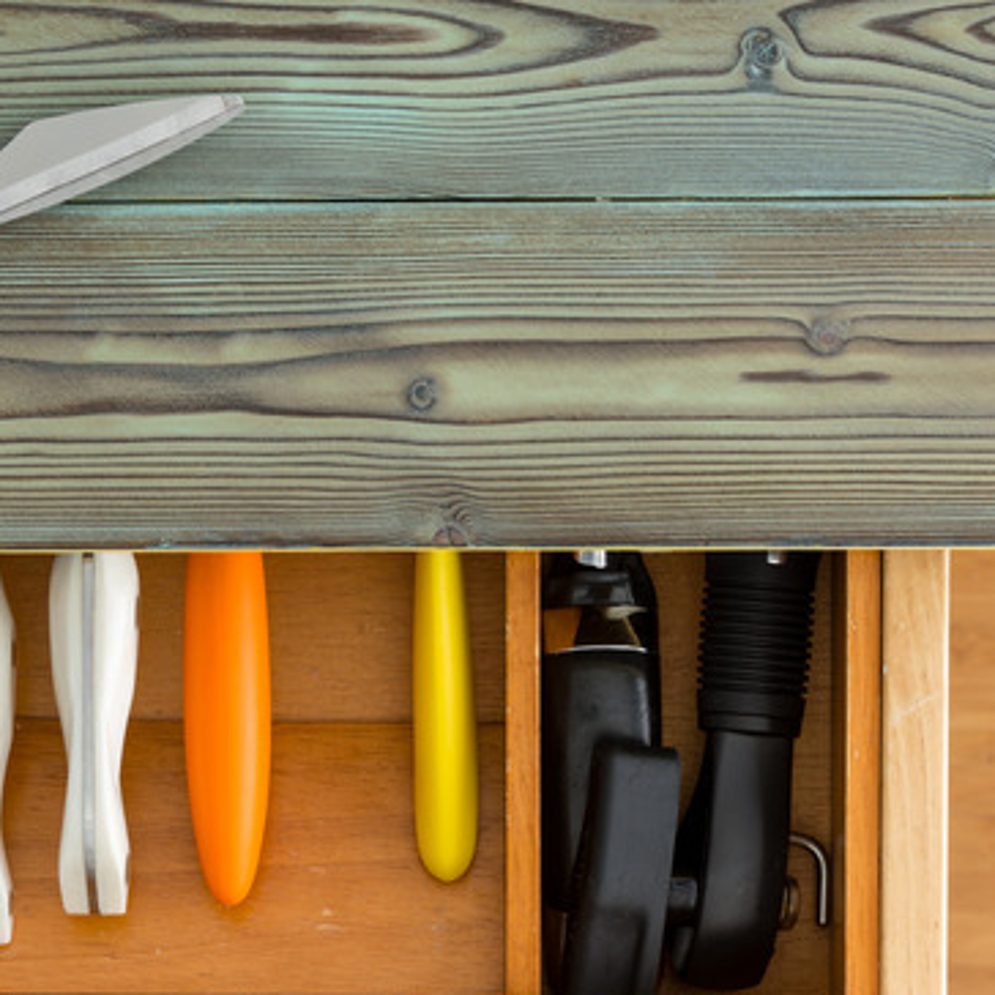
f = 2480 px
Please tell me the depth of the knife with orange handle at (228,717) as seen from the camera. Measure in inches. Approximately 30.1 inches.
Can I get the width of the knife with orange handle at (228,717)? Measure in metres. I'd estimate 0.027 metres.
